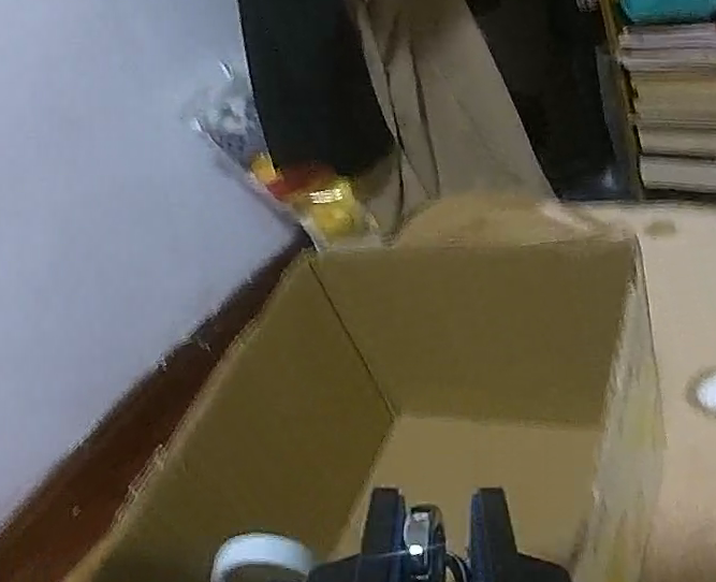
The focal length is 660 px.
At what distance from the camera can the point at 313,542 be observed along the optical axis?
0.28m

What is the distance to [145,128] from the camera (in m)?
1.05

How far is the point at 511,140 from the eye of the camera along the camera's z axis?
1.01 meters

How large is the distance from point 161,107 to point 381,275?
0.92 meters

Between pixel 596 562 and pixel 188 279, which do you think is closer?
pixel 596 562

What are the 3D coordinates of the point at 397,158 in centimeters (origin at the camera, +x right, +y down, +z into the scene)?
(6.2, -21.5, 106.0)

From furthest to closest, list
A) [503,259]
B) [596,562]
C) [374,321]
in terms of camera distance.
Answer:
1. [374,321]
2. [503,259]
3. [596,562]

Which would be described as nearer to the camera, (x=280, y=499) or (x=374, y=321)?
(x=280, y=499)

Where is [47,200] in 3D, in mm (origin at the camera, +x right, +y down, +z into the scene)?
(-497, -149, 973)

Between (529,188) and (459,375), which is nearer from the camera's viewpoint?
(459,375)

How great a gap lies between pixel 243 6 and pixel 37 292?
54.9 centimetres

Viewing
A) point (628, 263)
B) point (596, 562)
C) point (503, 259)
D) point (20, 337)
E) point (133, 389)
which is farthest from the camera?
point (133, 389)

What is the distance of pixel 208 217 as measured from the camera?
1179mm

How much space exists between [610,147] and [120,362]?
3.057ft

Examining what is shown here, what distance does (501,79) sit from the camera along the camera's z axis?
0.95 metres

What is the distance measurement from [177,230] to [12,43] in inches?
17.47

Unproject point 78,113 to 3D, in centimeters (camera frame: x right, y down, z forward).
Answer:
(-45.2, -28.7, 97.4)

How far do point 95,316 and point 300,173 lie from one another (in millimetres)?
421

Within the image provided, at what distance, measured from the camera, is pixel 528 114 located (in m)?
1.04

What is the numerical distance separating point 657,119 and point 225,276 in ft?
2.65

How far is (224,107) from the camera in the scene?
105.0cm

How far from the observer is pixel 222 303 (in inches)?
49.14

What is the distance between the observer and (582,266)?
22.6 cm
